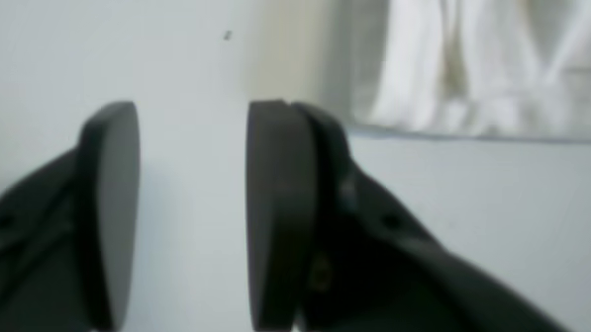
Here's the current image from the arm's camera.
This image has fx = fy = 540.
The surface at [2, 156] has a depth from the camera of 0.188 m.
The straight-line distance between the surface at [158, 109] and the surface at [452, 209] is 0.097 m.
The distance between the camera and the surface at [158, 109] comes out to 0.177 m.
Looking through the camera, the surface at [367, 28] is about 0.167 m away.
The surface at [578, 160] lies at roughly 0.159 m from the camera.
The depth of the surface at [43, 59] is 0.185 m.
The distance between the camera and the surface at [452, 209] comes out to 0.163 m.
